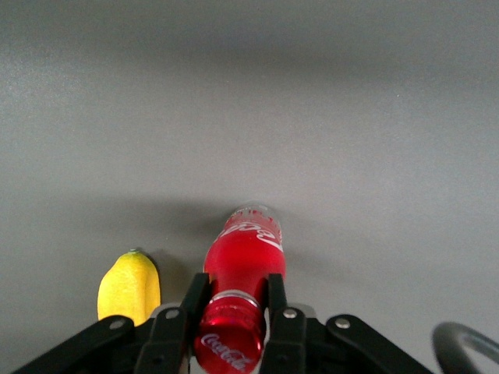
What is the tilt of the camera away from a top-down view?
about 6 degrees

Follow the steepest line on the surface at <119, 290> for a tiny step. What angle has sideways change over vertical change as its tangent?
about 73 degrees

